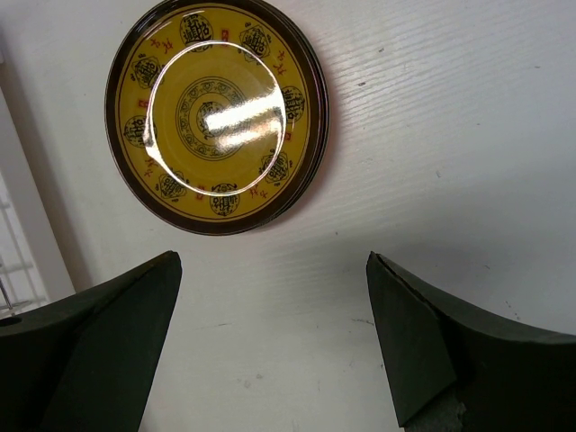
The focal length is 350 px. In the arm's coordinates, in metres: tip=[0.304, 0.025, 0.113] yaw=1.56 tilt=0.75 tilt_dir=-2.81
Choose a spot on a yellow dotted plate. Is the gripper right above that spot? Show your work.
Yellow dotted plate: pixel (217, 94)
Where the gripper would land: (324, 219)
Offset right in the image ~ -0.071 m
Offset up in the image ~ 0.082 m
Image right, in the arm's axes = (cos(yaw), sin(yaw)) = (cos(1.56), sin(1.56)) = (0.011, 1.000)
Image up, in the arm's axes = (-sin(yaw), cos(yaw)) = (-1.000, 0.011)
Move = offset right * image right + offset up * image up = -0.071 * (0.011, 1.000) + 0.082 * (-1.000, 0.011) = (-0.083, -0.070) m
New position = tip + move = (0.304, 0.025) + (-0.083, -0.070) = (0.221, -0.045) m
Length of the move = sqrt((-0.083)**2 + (-0.070)**2) = 0.109 m
Lined up (within 0.02 m)? 0.109 >= 0.02, so no
